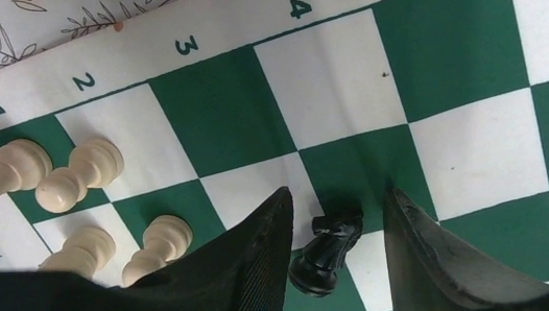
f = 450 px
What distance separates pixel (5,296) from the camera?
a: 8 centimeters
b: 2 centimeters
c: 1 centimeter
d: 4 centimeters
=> d: 4 centimeters
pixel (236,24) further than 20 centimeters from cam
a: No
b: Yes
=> a: No
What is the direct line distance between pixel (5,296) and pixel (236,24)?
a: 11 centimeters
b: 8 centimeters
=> a: 11 centimeters
